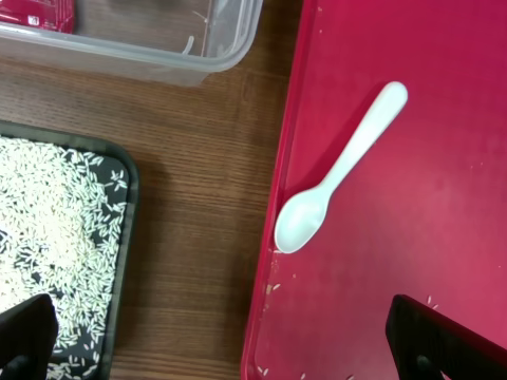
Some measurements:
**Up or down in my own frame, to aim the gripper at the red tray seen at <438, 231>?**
Down.

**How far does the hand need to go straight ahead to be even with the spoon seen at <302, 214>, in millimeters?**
Around 155 mm.

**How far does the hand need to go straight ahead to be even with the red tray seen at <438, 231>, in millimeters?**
Around 177 mm.

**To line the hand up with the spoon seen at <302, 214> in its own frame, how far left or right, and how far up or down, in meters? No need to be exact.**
0.06 m to the right and 0.06 m down.

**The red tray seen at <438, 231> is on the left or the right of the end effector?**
Right.

